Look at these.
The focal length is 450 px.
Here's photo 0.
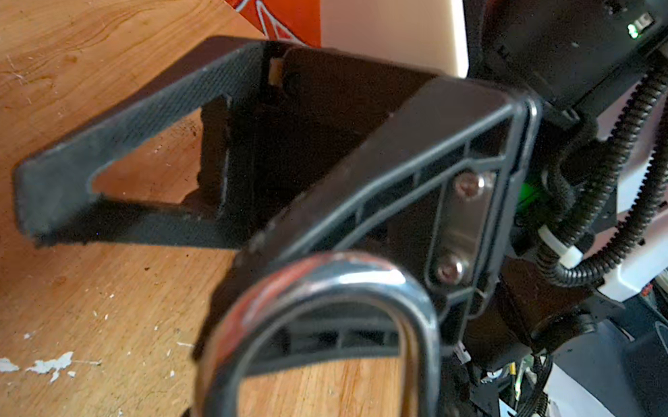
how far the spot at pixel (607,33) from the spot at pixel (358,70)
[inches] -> From the spot at pixel (607,33) to the spot at pixel (358,70) it is 3.9 inches.
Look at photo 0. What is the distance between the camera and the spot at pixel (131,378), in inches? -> The z-distance from the camera to the spot at pixel (131,378) is 9.9 inches.
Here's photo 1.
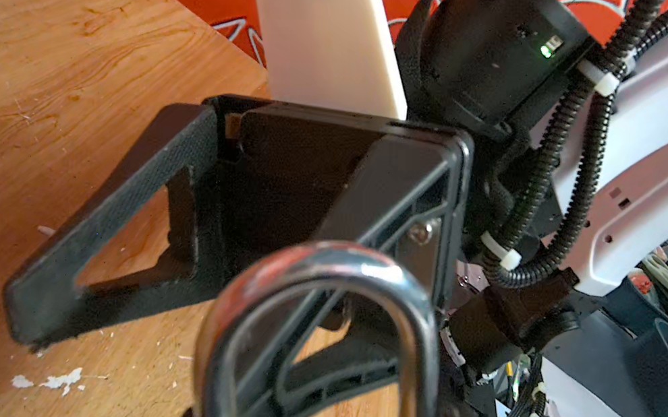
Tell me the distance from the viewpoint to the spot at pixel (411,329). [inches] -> Seen from the camera, the spot at pixel (411,329) lies at a depth of 2.8 inches.
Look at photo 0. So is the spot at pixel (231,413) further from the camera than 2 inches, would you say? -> yes
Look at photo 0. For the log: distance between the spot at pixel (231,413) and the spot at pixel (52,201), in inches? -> The vector from the spot at pixel (231,413) to the spot at pixel (52,201) has a length of 2.4 inches.
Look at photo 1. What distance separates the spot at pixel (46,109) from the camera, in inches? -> The spot at pixel (46,109) has a depth from the camera of 13.8 inches.
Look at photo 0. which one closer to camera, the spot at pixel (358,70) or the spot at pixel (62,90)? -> Out of the spot at pixel (358,70) and the spot at pixel (62,90), closest to the camera is the spot at pixel (358,70).
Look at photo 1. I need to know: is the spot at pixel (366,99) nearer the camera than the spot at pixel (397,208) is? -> no
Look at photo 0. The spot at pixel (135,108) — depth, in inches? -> Measured from the camera, the spot at pixel (135,108) is 4.2 inches away.
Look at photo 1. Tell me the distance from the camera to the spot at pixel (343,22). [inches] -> The camera sees the spot at pixel (343,22) at a depth of 5.1 inches.
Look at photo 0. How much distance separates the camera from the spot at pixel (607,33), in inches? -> Relative to the camera, the spot at pixel (607,33) sits at a depth of 6.3 inches.
